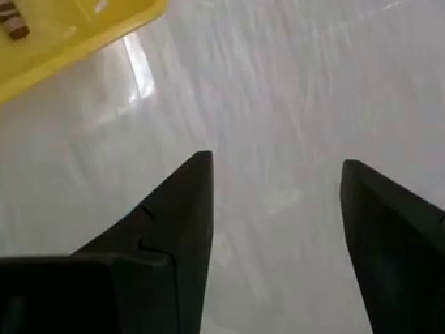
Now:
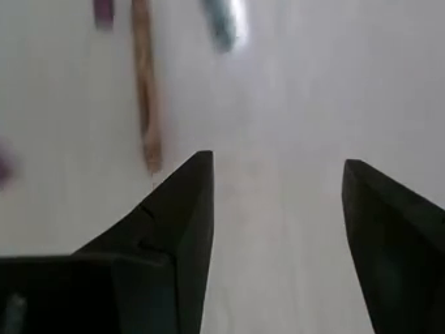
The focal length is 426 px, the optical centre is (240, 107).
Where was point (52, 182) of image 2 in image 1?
out of view
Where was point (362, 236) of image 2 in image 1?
on the gripper
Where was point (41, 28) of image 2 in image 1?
out of view
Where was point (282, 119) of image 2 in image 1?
out of view
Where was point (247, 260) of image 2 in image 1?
[385, 42]
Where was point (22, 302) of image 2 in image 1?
on the gripper
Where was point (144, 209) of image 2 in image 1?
on the gripper
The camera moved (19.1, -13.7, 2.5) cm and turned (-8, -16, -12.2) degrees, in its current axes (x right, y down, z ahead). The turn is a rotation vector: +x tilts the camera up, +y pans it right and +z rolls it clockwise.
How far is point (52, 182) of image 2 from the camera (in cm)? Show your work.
In image 1: out of view, so can't triangulate
Depth ≈ 20.2 cm
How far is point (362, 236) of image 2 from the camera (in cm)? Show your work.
In image 1: it moves with the camera, so can't triangulate
Depth ≈ 9.1 cm
